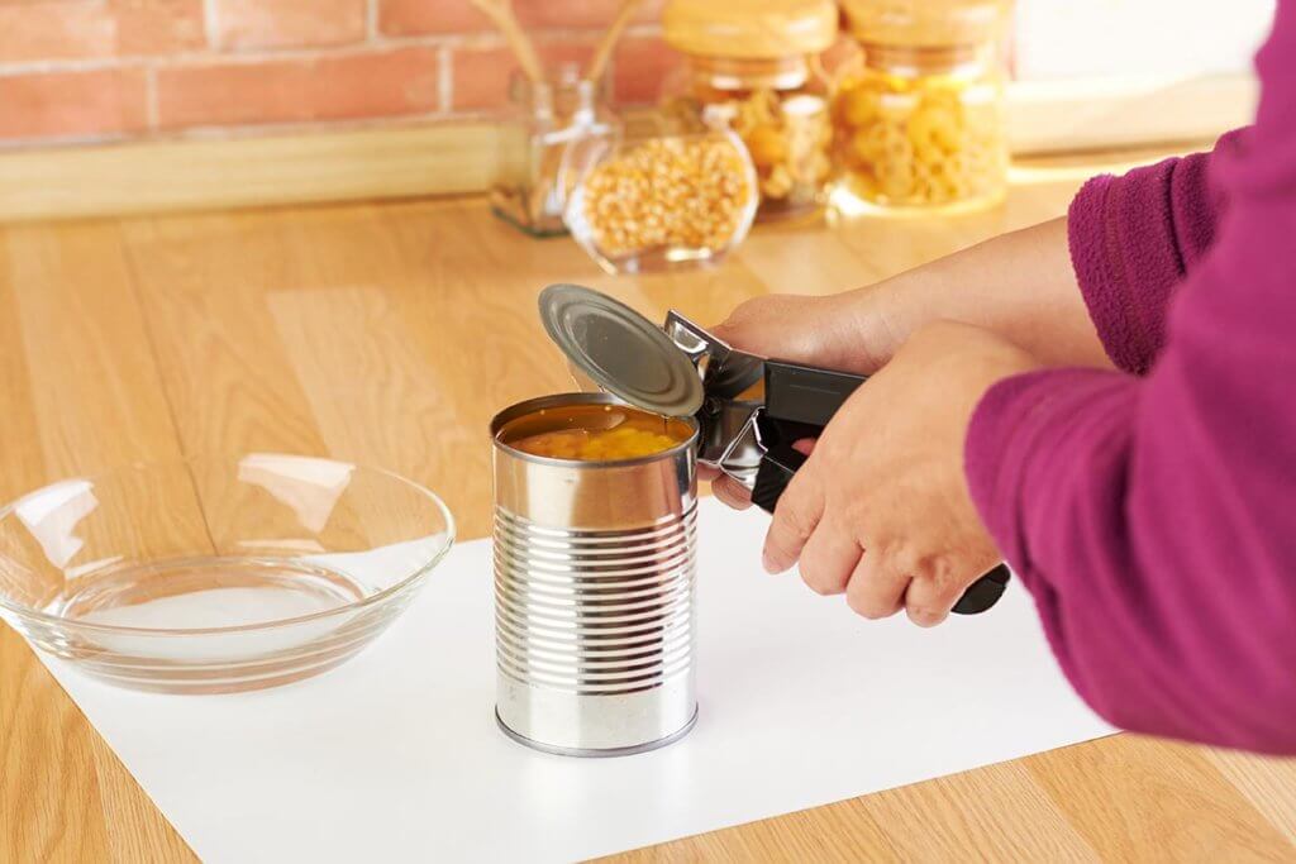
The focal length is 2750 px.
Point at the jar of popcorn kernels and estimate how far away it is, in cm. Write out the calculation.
Position in the image: (660, 200)
Edge pixels: (567, 209), (756, 191)
Size in the image = sqrt((756 - 567)^2 + (209 - 191)^2) = 190 px
Actual size: about 10.5 cm
Depth = focal length * actual size / size in the image = 2750 * 10.5 / 190 = 152.0 cm
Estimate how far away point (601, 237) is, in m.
1.52
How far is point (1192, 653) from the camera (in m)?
0.79
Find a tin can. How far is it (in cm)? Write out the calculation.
Position in the image: (595, 593)
Edge pixels: (585, 394), (600, 754)
Size in the image = sqrt((600 - 585)^2 + (754 - 394)^2) = 360 px
Actual size: about 12.9 cm
Depth = focal length * actual size / size in the image = 2750 * 12.9 / 360 = 98.5 cm
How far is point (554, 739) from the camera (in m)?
1.02
